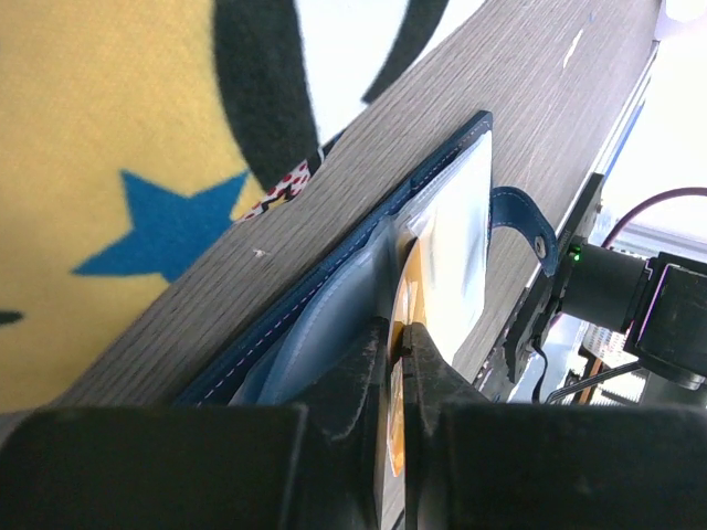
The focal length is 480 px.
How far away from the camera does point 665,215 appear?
602 millimetres

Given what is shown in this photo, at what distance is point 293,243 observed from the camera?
0.11 meters

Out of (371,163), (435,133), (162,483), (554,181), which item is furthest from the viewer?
(554,181)

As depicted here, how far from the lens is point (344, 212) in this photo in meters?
0.13

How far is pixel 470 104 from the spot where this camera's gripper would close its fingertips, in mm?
83

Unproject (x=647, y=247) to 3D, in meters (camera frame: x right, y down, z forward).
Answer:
(0.392, -0.023, 0.600)

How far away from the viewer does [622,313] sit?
339 millimetres

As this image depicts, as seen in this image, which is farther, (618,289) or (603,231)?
(603,231)

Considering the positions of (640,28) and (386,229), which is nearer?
(386,229)

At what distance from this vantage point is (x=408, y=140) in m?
0.14

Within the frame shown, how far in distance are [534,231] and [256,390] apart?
150 mm

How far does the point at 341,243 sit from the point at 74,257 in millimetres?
94

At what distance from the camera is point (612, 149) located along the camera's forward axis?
462mm

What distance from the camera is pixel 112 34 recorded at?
0.093ft

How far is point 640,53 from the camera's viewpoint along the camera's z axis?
0.42 meters

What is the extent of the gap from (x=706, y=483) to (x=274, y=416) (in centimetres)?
2.9

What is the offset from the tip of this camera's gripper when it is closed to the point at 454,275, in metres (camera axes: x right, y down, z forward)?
(0.029, -0.015, 0.041)

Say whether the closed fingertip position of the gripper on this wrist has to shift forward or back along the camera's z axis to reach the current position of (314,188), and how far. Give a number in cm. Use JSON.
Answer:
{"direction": "back", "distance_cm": 3.5}

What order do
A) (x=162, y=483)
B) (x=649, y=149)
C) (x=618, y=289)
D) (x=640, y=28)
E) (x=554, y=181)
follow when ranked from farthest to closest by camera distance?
(x=649, y=149) → (x=640, y=28) → (x=618, y=289) → (x=554, y=181) → (x=162, y=483)

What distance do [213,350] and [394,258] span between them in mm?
63

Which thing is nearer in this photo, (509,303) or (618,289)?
(509,303)

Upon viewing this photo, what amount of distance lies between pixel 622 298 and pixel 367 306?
0.920 ft

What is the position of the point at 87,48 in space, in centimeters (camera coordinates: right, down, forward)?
(-1.5, -1.2, 2.8)

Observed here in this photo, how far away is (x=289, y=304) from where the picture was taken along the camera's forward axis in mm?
116

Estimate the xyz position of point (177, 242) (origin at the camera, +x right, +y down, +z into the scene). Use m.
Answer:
(-0.014, -0.002, 0.040)

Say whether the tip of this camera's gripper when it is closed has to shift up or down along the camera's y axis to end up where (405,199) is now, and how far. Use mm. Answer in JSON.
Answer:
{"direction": "up", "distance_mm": 39}
